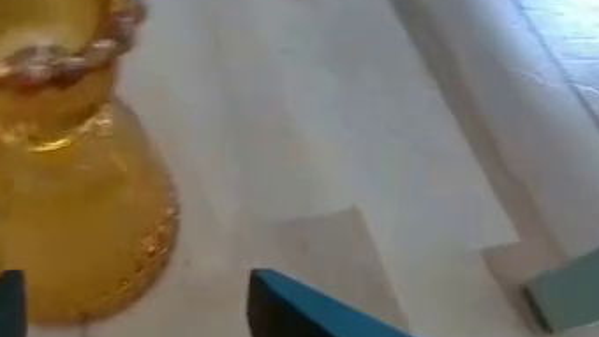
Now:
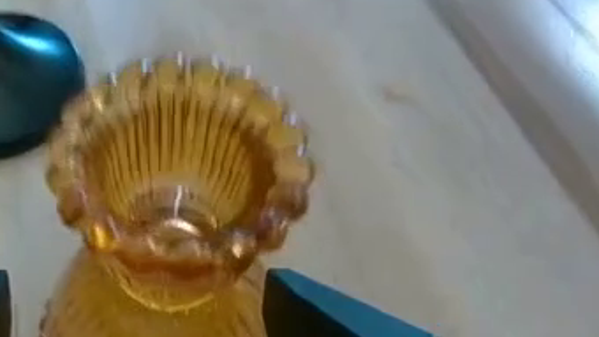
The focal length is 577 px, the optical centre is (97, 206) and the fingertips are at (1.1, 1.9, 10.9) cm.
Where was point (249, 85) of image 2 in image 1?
out of view
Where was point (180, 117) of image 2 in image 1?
out of view
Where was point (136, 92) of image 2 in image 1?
out of view
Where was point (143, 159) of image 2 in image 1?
[14, 9]
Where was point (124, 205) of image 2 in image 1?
out of view
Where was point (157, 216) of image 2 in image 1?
[25, 56]
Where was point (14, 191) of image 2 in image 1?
out of view
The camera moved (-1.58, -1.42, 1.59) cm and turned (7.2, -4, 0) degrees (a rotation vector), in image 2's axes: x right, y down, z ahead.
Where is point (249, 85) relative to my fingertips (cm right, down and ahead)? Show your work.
Same point in image 1: out of view, so can't triangulate
Depth ~ 8.9 cm
Right of the camera = (x - centre x) * depth / focal length = (249 - 97) * 8.9 / 577 = 2.3 cm
Down from the camera = (y - centre y) * depth / focal length = (85 - 206) * 8.9 / 577 = -1.9 cm
From the fingertips = (right, down, depth) - fingertips = (2.3, -1.9, 8.9) - (1.1, 1.9, 10.9) = (1.2, -3.8, -2.0) cm
Between the fingers? no
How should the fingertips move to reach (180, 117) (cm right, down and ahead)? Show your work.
Same point in image 1: out of view, so can't triangulate
Depth ~ 9.2 cm
Right of the camera = (x - centre x) * depth / focal length = (180 - 97) * 9.2 / 577 = 1.3 cm
Down from the camera = (y - centre y) * depth / focal length = (117 - 206) * 9.2 / 577 = -1.4 cm
From the fingertips = (right, down, depth) - fingertips = (1.3, -1.4, 9.2) - (1.1, 1.9, 10.9) = (0.2, -3.3, -1.7) cm
Between the fingers? no
